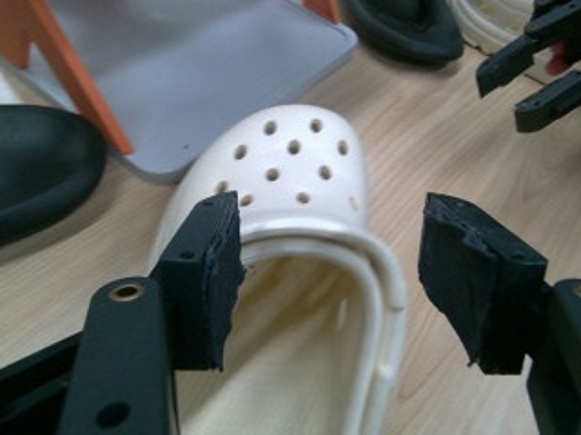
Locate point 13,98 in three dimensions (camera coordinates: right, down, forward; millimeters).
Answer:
(-190, -82, 269)

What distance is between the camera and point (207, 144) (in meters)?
0.26

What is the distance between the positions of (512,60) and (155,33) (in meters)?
0.27

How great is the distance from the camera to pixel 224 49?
1.047 feet

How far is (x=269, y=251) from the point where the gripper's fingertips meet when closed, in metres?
0.03

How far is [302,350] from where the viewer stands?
0.20 m

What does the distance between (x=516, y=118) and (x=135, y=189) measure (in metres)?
0.24

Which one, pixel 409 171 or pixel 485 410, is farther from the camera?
pixel 409 171

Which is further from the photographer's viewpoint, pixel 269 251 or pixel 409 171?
pixel 409 171

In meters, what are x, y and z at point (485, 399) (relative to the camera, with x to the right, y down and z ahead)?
(0.103, 0.097, 0.207)

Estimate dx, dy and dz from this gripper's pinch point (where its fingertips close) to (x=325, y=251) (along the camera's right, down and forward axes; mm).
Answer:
(1, 9, 14)

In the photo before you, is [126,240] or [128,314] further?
[126,240]

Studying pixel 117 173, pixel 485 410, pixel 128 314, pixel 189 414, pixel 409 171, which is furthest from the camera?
pixel 409 171

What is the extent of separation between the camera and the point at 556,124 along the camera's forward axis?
1.166 feet

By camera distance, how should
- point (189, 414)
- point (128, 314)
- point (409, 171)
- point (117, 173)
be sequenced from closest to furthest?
point (128, 314)
point (189, 414)
point (117, 173)
point (409, 171)

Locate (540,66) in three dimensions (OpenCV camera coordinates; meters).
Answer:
(0.244, -0.148, 0.381)

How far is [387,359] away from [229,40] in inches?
11.30

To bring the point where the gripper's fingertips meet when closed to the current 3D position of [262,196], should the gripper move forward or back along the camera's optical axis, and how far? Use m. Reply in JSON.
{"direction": "forward", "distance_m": 0.063}

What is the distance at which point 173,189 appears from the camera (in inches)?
9.76

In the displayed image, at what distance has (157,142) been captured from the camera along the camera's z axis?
255 millimetres

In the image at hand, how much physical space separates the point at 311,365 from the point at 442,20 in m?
0.35

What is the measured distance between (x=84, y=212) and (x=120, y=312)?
0.618 ft

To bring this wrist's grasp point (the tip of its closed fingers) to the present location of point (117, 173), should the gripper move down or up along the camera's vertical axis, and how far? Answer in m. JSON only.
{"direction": "up", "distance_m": 0.030}

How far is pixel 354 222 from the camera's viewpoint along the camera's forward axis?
18.1cm

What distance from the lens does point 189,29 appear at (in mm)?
326

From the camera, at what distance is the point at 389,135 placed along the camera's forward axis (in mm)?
310
